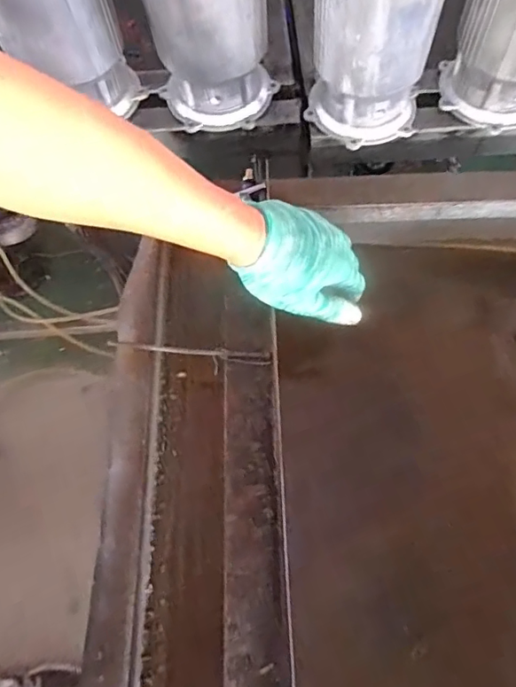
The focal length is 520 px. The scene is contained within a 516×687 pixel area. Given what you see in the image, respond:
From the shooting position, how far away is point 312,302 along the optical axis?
0.467 m

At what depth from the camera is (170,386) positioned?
55.3 centimetres

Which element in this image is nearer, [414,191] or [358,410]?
[414,191]

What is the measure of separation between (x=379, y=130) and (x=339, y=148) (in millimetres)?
55

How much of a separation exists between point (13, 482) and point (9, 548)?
144 mm

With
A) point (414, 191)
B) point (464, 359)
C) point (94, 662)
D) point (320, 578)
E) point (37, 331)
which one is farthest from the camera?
point (37, 331)

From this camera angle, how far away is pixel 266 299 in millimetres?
469

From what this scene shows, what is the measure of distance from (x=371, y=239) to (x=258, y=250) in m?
0.237

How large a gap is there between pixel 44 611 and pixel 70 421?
1.346 feet

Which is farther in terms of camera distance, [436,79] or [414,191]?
[436,79]

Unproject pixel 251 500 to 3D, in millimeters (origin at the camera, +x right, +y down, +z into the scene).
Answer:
(-3, 130, 465)

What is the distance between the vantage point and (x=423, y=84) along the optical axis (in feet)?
2.058

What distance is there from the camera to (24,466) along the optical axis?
4.487 feet

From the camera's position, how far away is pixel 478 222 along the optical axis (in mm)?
600

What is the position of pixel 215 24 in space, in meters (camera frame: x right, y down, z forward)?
(-0.039, -0.306, 0.474)

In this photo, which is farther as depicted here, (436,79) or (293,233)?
(436,79)

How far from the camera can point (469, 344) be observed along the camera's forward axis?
0.701 m

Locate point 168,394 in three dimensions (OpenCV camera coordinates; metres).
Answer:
(-0.089, 0.049, 0.553)

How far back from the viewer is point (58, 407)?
4.586 ft

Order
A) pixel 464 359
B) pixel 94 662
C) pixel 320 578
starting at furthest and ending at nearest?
pixel 464 359, pixel 320 578, pixel 94 662

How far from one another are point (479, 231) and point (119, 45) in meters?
0.474

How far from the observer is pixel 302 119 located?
1.972ft

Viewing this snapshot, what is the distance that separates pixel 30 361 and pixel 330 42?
1190mm
